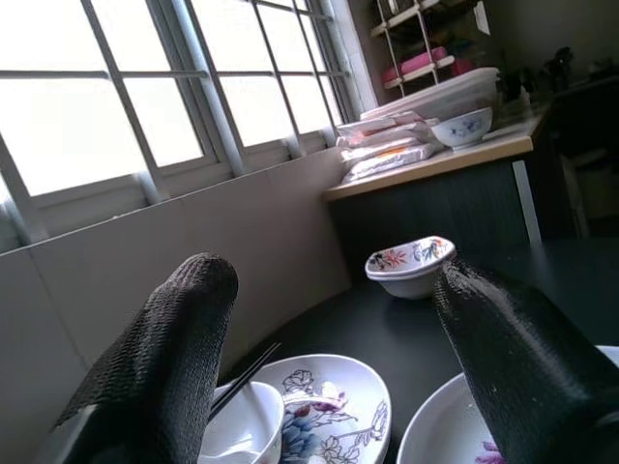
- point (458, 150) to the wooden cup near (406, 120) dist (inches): Not in this picture.
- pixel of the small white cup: (238, 435)
